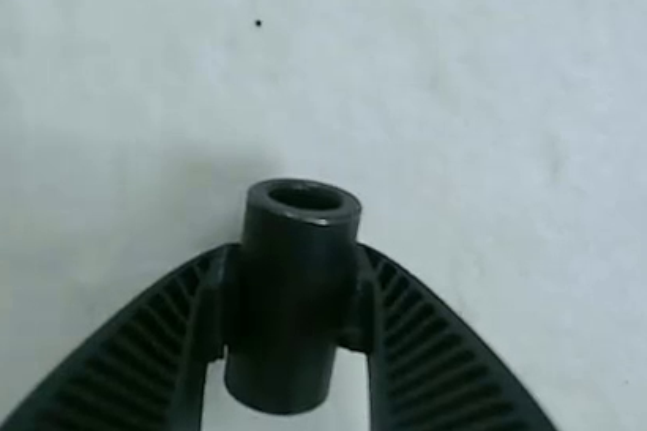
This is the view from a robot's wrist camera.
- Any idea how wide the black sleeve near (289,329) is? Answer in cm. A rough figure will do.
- Around 2 cm, I'd say.
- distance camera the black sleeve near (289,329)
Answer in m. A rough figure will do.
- It's 0.13 m away.
